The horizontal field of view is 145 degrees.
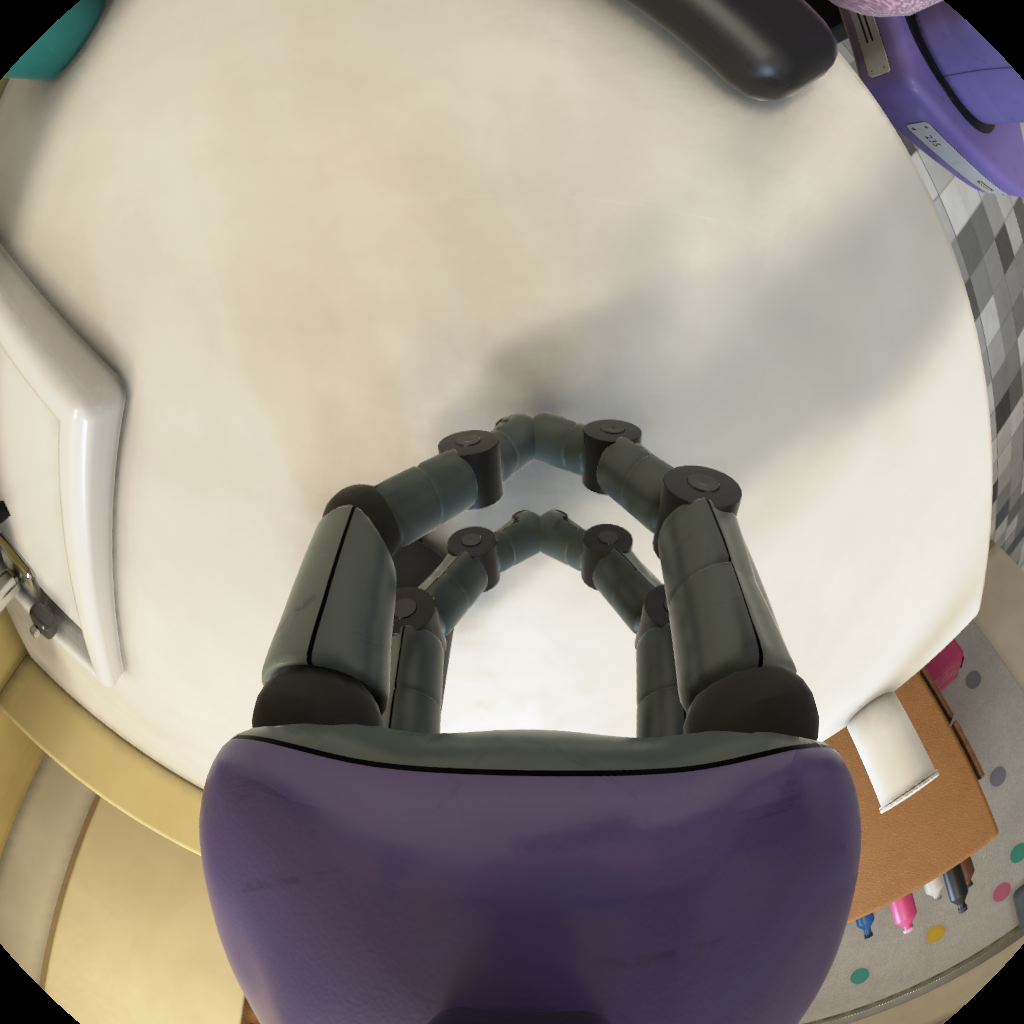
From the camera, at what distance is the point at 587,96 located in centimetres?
8.2

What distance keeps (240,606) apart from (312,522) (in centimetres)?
9.9

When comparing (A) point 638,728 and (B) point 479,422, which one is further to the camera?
(B) point 479,422

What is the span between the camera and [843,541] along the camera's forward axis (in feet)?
0.58

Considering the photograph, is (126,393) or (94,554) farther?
(94,554)

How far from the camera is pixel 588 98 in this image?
0.08 metres

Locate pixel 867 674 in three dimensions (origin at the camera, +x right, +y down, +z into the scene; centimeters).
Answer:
(34.5, 15.8, 26.1)

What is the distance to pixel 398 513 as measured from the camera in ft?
0.28

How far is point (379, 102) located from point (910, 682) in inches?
69.30

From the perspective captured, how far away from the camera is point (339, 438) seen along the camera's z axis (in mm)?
150

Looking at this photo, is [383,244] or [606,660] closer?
[383,244]

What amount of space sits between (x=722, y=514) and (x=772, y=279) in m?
0.11

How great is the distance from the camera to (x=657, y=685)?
0.266ft

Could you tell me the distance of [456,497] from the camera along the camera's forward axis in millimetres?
95

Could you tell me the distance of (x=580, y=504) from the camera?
0.543 feet

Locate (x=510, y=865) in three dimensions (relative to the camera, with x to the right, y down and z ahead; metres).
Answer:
(0.000, 0.026, 0.021)

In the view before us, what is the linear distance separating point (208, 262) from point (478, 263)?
0.11 m

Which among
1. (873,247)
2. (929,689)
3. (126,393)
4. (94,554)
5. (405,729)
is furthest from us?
(929,689)

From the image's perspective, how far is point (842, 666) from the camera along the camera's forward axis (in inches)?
9.70

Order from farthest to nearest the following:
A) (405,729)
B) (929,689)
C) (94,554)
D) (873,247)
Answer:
(929,689) → (94,554) → (873,247) → (405,729)

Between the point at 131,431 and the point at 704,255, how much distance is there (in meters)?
0.28

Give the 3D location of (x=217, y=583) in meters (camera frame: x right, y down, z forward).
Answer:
(-0.179, 0.043, 0.197)

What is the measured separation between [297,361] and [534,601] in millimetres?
152
